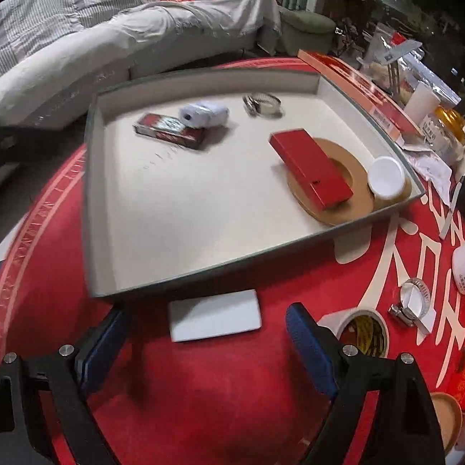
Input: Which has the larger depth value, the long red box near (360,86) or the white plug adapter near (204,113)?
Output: long red box
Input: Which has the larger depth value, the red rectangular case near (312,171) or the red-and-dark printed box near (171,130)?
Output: red-and-dark printed box
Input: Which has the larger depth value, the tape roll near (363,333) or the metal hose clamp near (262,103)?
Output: metal hose clamp
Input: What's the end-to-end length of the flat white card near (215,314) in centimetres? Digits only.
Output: 5.1
